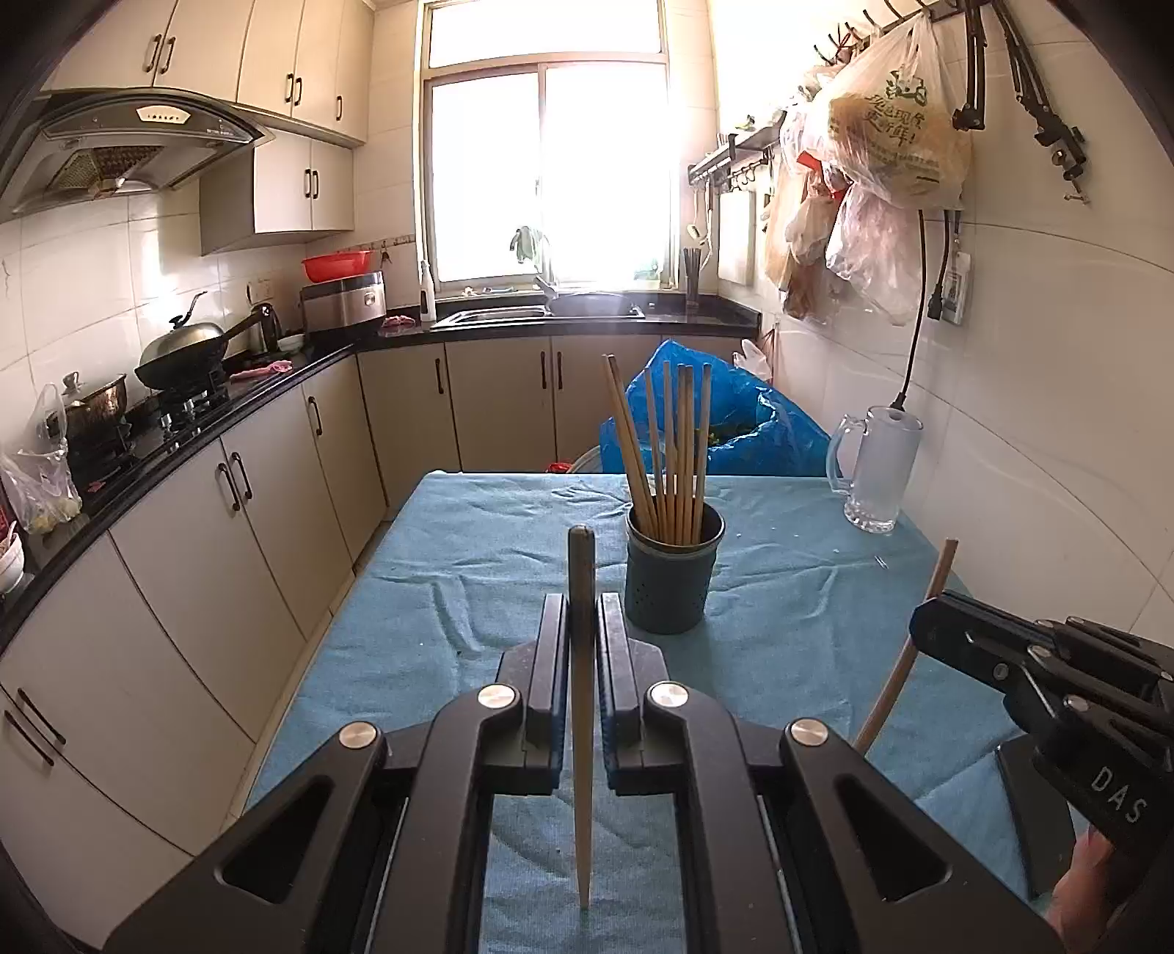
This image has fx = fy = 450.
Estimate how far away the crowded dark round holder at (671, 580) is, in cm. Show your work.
True span ≈ 7.2 cm
Opposite edges: (627, 568), (712, 571)
Apparent span = √((712 - 627)² + (571 - 568)²) = 85 px
Depth = focal length × true span / apparent span = 450 × 7.2 / 85 = 38.1 cm
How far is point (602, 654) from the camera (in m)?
0.094
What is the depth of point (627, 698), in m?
0.079
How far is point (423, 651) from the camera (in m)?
0.359
